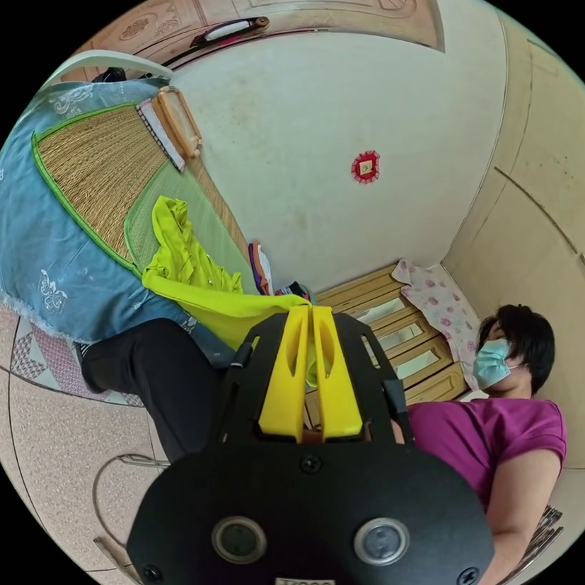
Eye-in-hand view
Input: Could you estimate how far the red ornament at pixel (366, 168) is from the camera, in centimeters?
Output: 166.2 centimeters.
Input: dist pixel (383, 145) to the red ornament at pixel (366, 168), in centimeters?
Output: My estimate is 28.3 centimeters.
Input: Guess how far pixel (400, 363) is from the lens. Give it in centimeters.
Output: Close to 240.0 centimeters.
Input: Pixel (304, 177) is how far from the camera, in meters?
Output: 1.660 meters or so.
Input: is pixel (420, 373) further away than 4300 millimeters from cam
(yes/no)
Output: no
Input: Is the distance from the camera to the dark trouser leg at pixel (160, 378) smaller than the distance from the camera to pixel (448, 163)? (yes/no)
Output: yes
